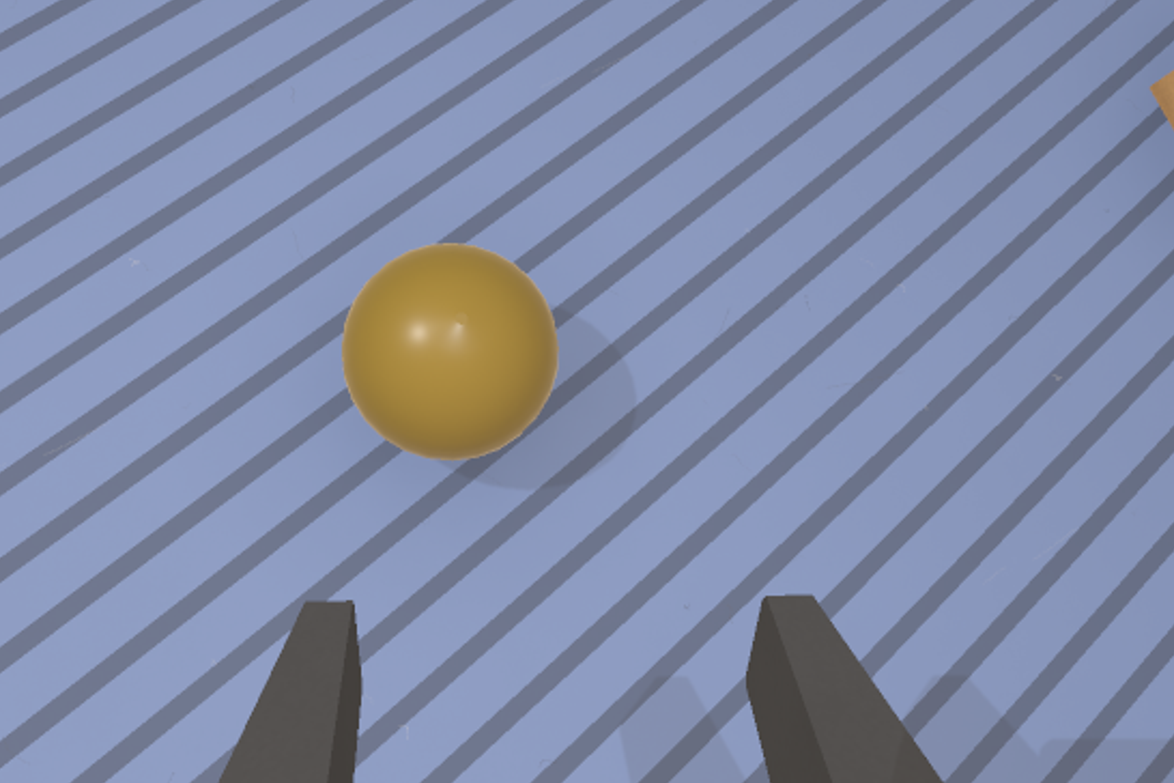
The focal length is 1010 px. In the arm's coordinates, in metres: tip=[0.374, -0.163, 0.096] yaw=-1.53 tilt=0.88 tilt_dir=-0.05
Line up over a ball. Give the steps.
Ball: pixel (450, 351)
Going straight down, the gripper lands at: (476, 641)
Gap right in the image ≈ -0.010 m
Gap up in the image ≈ 0.048 m
Image right, in the arm's axes = (cos(yaw), sin(yaw)) = (cos(-1.53), sin(-1.53)) = (0.041, -0.999)
Image up, in the arm's axes = (-sin(yaw), cos(yaw)) = (0.999, 0.041)
Move = gap right × image right + gap up × image up = -0.010 × (0.041, -0.999) + 0.048 × (0.999, 0.041) = (0.048, 0.012) m
Target = tip + move = (0.374, -0.163) + (0.048, 0.012) = (0.422, -0.151) m
Distance to move = √(0.048² + 0.012²) = 0.049 m
Lined up before the move (within 0.02 m)? 0.049 ≥ 0.02, so no
